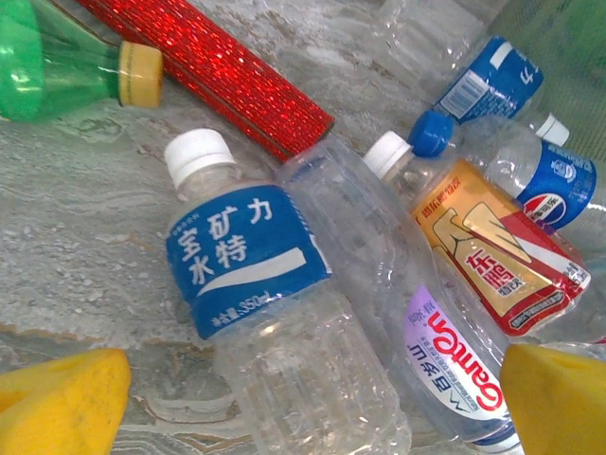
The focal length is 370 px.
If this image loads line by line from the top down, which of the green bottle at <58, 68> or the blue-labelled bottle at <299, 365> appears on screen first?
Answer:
The green bottle.
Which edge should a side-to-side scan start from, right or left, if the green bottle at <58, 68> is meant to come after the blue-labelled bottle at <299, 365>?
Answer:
Right.
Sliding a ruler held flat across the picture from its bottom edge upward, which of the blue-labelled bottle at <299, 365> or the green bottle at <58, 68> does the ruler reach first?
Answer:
The blue-labelled bottle.
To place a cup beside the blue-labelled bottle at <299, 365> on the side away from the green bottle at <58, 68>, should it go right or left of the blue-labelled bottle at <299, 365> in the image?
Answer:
Right.
